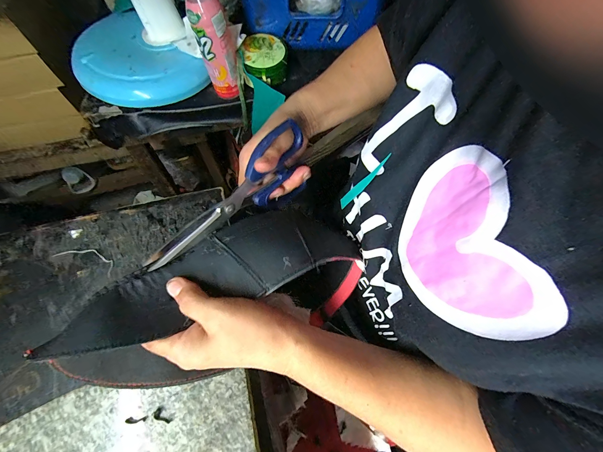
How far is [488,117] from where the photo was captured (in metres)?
0.151

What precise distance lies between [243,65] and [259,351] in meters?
0.513

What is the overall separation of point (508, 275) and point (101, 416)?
1.106 feet

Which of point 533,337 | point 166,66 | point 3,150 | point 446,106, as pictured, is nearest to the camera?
point 533,337

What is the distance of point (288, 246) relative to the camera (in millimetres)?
240

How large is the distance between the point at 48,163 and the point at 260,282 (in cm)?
95.4

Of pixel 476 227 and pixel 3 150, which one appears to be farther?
pixel 3 150

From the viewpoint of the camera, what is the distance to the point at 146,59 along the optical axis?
52.1 centimetres

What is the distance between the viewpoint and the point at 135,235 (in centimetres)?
31.8

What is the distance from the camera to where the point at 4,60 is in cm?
54.6

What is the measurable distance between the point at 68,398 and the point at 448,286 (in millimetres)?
337

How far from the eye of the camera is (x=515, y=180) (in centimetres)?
13.7

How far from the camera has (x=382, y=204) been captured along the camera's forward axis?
0.789 feet

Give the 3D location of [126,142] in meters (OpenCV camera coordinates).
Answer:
(-0.395, -0.188, 0.587)

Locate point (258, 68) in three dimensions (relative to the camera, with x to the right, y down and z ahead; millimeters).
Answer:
(-85, -309, 512)

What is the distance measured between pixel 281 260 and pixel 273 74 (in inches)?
18.05

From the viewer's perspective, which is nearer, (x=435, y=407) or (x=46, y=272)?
(x=435, y=407)

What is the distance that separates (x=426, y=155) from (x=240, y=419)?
27.2cm

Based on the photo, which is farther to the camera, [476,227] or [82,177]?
[82,177]

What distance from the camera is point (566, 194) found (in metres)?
0.123

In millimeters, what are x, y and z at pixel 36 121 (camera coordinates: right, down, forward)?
(-671, -265, 660)

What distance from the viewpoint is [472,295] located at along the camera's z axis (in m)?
0.168

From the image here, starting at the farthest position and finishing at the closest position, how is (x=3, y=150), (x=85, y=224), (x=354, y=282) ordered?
(x=3, y=150)
(x=85, y=224)
(x=354, y=282)
